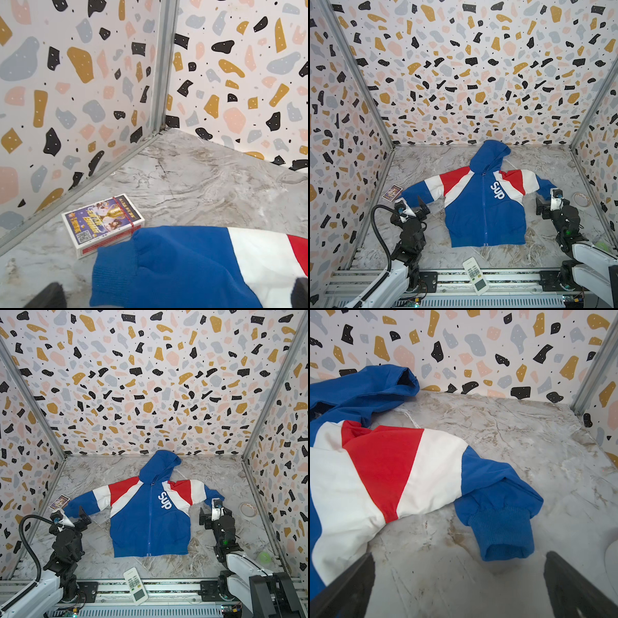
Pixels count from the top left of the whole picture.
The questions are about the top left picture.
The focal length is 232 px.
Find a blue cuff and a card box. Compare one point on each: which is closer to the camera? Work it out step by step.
Blue cuff: pixel (113, 275), depth ~ 22.8 cm
Card box: pixel (103, 225), depth ~ 28.9 cm
Comparison: 22.8 < 28.9
Closer: blue cuff
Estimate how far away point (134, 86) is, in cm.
51.9
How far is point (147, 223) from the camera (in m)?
0.329
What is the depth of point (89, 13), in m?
0.360
